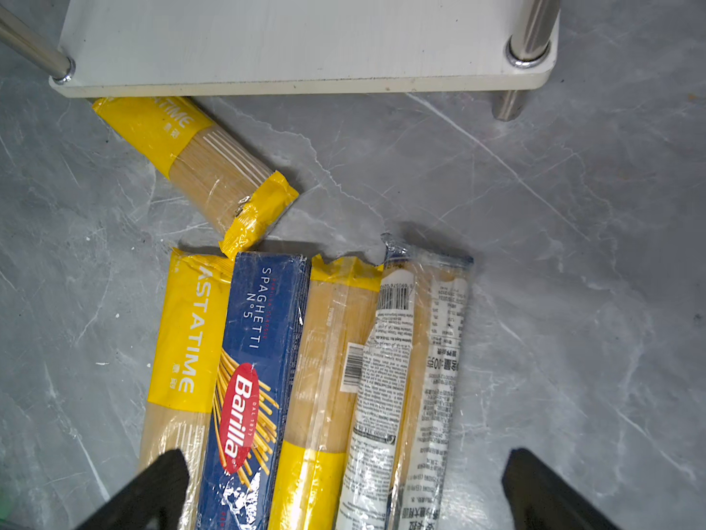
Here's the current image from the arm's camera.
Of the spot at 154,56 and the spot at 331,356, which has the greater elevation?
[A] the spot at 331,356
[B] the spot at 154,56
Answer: B
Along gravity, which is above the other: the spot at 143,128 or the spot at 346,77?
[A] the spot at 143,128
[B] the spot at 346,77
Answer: B
